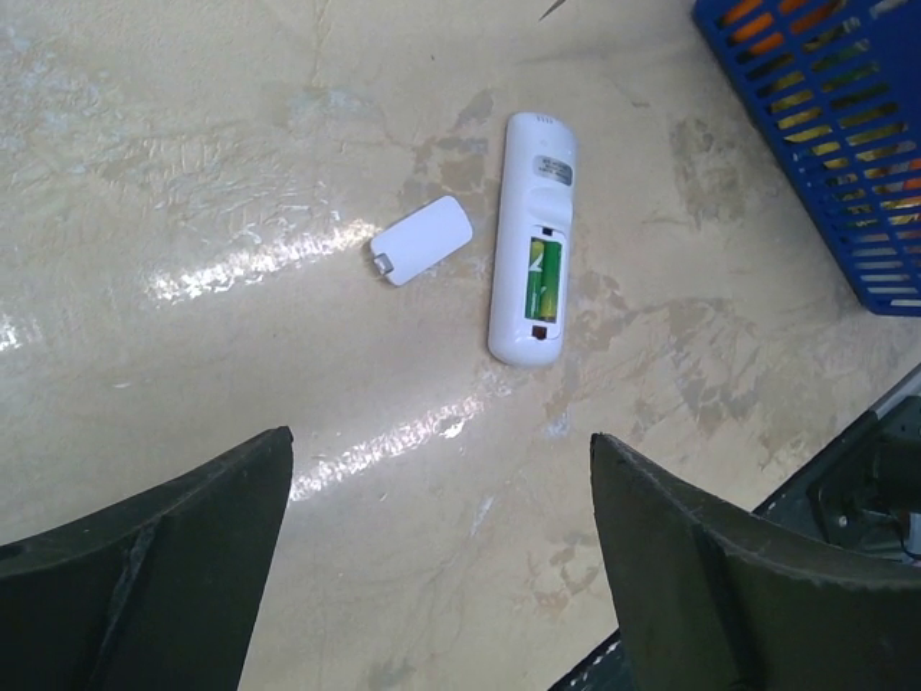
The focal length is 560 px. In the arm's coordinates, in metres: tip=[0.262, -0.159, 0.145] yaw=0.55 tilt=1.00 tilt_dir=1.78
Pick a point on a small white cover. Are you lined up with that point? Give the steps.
Small white cover: at (422, 238)
Spot straight below the gripper: (317, 420)
Error right in the picture ≈ 0.049 m
Error up in the picture ≈ 0.092 m
Picture right, in the arm's axes = (cos(yaw), sin(yaw)) = (cos(0.55), sin(0.55)) = (0.853, 0.523)
Picture up, in the arm's axes = (-sin(yaw), cos(yaw)) = (-0.523, 0.853)
Move = error right * picture right + error up * picture up = 0.049 * (0.853, 0.523) + 0.092 * (-0.523, 0.853) = (-0.006, 0.104) m
Target = tip + move = (0.262, -0.159) + (-0.006, 0.104) = (0.256, -0.055) m
Distance to move = sqrt((-0.006)^2 + 0.104^2) = 0.104 m
Lined up (within 0.02 m)? 0.104 >= 0.02, so no
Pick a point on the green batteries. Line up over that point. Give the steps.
Green batteries: at (543, 278)
Spot straight below the gripper: (317, 420)
Error right in the picture ≈ 0.116 m
Error up in the picture ≈ 0.076 m
Picture right, in the arm's axes = (cos(yaw), sin(yaw)) = (cos(0.55), sin(0.55)) = (0.853, 0.523)
Picture up, in the arm's axes = (-sin(yaw), cos(yaw)) = (-0.523, 0.853)
Move = error right * picture right + error up * picture up = 0.116 * (0.853, 0.523) + 0.076 * (-0.523, 0.853) = (0.059, 0.125) m
Target = tip + move = (0.262, -0.159) + (0.059, 0.125) = (0.321, -0.034) m
Distance to move = sqrt(0.059^2 + 0.125^2) = 0.138 m
Lined up already (within 0.02 m)? 0.138 >= 0.02, so no
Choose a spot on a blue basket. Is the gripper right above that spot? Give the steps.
Blue basket: at (842, 187)
Spot straight below the gripper: (317, 420)
Error right in the picture ≈ 0.393 m
Error up in the picture ≈ 0.173 m
Picture right, in the arm's axes = (cos(yaw), sin(yaw)) = (cos(0.55), sin(0.55)) = (0.853, 0.523)
Picture up, in the arm's axes = (-sin(yaw), cos(yaw)) = (-0.523, 0.853)
Move = error right * picture right + error up * picture up = 0.393 * (0.853, 0.523) + 0.173 * (-0.523, 0.853) = (0.245, 0.353) m
Target = tip + move = (0.262, -0.159) + (0.245, 0.353) = (0.507, 0.194) m
Distance to move = sqrt(0.245^2 + 0.353^2) = 0.430 m
Lined up (within 0.02 m)? 0.430 >= 0.02, so no
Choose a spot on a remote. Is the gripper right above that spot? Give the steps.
Remote: at (537, 173)
Spot straight below the gripper: (317, 420)
Error right in the picture ≈ 0.113 m
Error up in the picture ≈ 0.134 m
Picture right, in the arm's axes = (cos(yaw), sin(yaw)) = (cos(0.55), sin(0.55)) = (0.853, 0.523)
Picture up, in the arm's axes = (-sin(yaw), cos(yaw)) = (-0.523, 0.853)
Move = error right * picture right + error up * picture up = 0.113 * (0.853, 0.523) + 0.134 * (-0.523, 0.853) = (0.026, 0.173) m
Target = tip + move = (0.262, -0.159) + (0.026, 0.173) = (0.288, 0.014) m
Distance to move = sqrt(0.026^2 + 0.173^2) = 0.175 m
Lined up (within 0.02 m)? 0.175 >= 0.02, so no
